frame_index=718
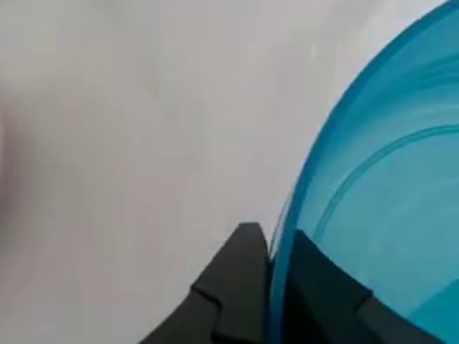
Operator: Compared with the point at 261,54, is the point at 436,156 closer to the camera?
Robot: Yes.
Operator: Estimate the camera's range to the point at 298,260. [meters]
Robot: 0.086
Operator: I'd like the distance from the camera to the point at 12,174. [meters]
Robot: 0.255
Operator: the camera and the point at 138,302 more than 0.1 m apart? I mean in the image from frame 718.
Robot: Yes.
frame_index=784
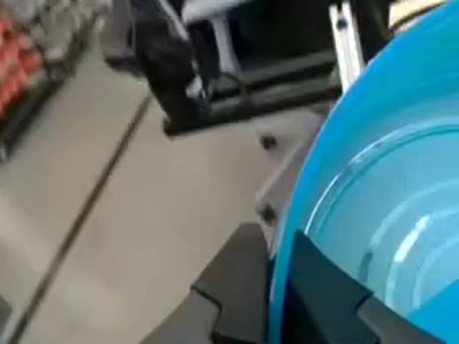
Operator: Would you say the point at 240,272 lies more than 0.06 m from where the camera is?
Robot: Yes.
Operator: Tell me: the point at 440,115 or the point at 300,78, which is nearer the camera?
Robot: point at 440,115
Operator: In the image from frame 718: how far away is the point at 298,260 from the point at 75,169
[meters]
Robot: 0.186
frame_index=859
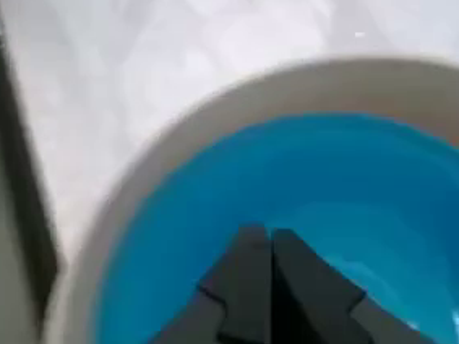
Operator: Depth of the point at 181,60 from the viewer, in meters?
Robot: 0.296
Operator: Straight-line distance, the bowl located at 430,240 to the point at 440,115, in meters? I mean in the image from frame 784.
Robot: 0.032
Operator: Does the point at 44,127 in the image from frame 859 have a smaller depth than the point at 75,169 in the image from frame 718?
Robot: No.
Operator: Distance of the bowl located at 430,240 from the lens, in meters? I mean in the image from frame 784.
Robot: 0.136
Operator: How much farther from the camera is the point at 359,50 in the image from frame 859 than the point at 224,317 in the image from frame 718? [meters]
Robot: 0.210
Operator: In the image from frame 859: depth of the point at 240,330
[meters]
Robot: 0.063
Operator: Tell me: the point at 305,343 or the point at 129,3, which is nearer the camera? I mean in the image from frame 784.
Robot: point at 305,343
